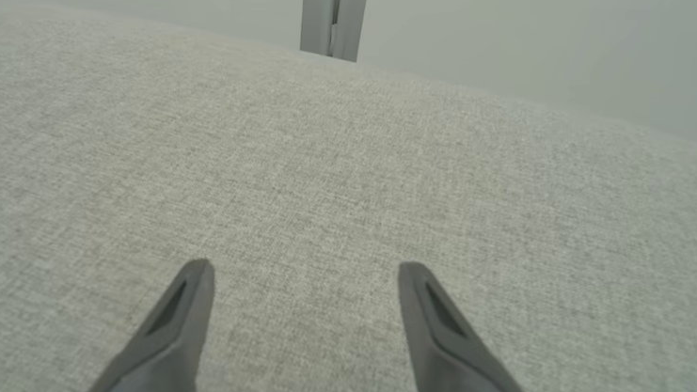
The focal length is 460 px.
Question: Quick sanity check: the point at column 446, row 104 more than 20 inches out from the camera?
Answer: no

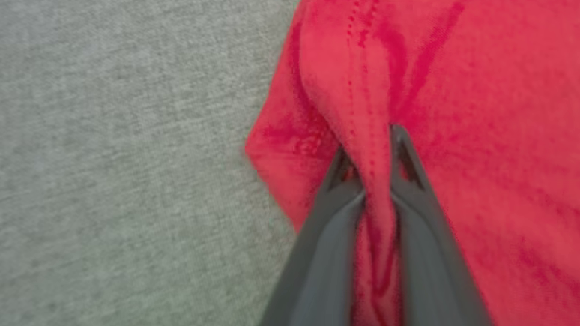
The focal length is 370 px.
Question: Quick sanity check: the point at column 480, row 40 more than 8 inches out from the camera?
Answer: no

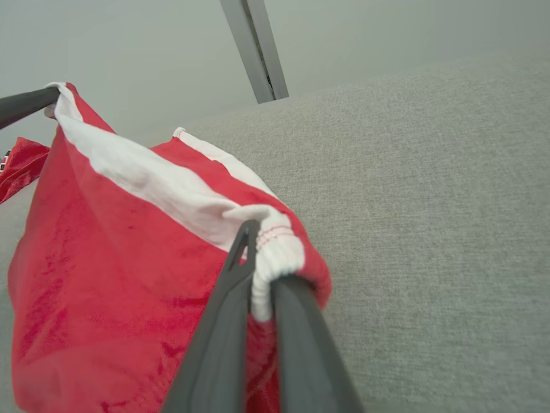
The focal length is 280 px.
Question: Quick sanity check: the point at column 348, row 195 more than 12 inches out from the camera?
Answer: no

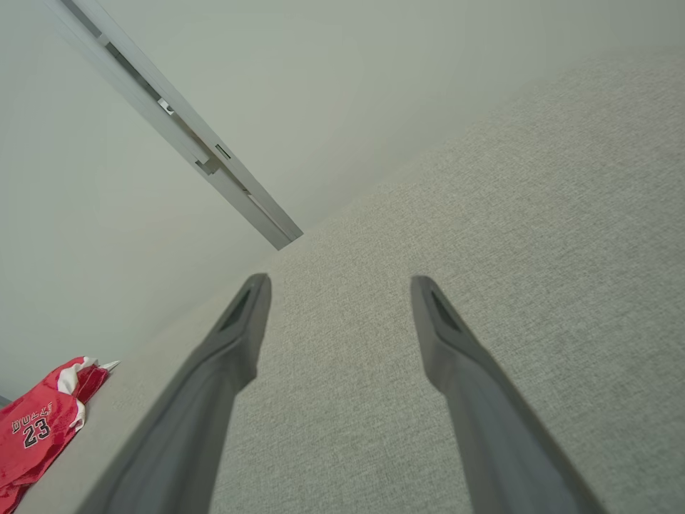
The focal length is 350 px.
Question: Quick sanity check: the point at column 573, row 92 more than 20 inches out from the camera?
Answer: no

